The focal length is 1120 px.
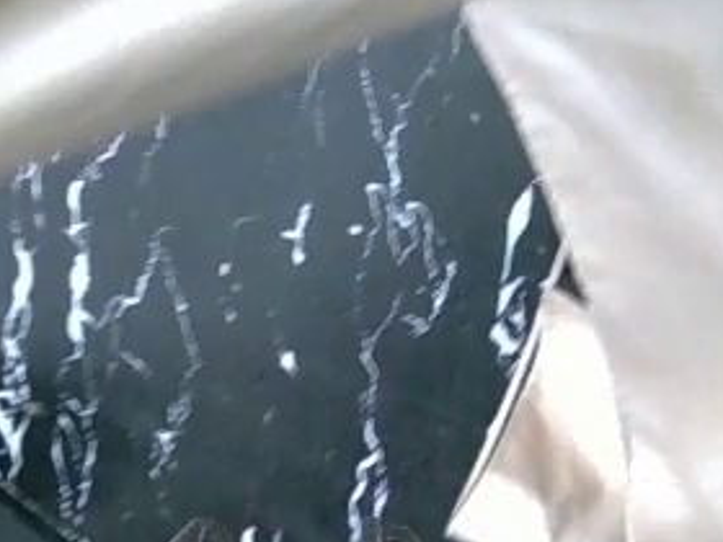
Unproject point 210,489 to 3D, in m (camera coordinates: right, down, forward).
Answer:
(-0.045, 0.065, 0.328)

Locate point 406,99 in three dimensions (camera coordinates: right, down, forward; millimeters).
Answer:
(11, -40, 274)

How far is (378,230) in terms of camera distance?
0.28 metres

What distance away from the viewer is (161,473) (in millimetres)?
344

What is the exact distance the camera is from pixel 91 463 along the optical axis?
14.49 inches

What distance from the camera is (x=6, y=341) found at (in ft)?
1.31

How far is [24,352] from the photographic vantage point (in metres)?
0.39

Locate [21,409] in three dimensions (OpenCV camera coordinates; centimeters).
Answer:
(-12.1, 5.0, 39.5)

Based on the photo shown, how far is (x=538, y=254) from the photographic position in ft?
0.82

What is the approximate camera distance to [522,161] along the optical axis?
9.89 inches

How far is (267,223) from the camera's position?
0.31 m

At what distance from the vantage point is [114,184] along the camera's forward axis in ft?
1.15
